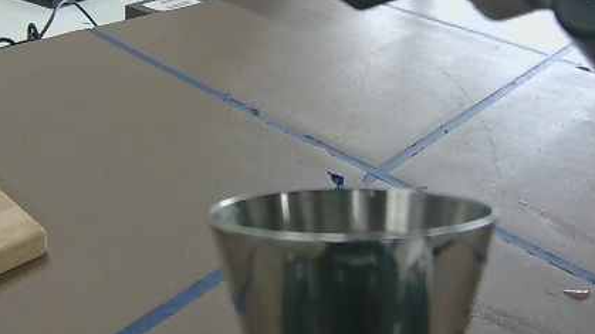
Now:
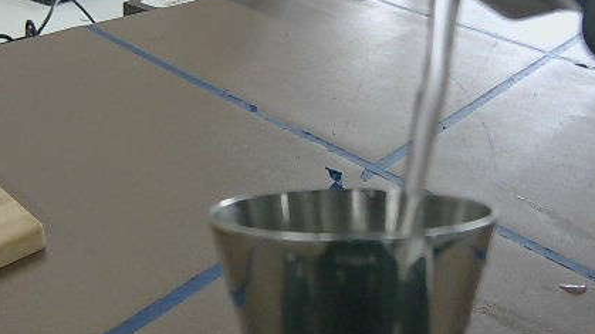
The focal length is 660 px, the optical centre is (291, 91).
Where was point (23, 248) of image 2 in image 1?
[25, 253]
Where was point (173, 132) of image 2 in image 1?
[175, 136]
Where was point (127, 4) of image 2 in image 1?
[129, 8]
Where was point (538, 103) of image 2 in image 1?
[541, 106]
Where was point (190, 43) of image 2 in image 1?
[192, 46]
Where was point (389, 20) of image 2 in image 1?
[391, 23]
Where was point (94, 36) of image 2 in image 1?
[96, 39]
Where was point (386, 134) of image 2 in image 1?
[389, 138]
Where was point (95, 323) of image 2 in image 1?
[97, 328]
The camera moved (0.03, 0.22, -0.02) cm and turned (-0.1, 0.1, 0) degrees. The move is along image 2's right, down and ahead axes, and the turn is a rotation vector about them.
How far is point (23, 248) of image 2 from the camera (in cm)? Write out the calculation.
Same point in image 1: (25, 253)
Lens distortion: small
Corrected for the turn = (25, 253) rotated by (0.1, -0.1, 0) degrees = (24, 252)
Shift in y = 252 - 248 = 4 px, too small to triangulate
Estimated depth ~ 39.2 cm
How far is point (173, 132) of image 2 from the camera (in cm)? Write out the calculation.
Same point in image 1: (175, 136)
Lens distortion: small
Corrected for the turn = (175, 136) rotated by (0.1, -0.1, 0) degrees = (174, 135)
Shift in y = 135 - 132 = 3 px, too small to triangulate
Estimated depth ~ 55.0 cm
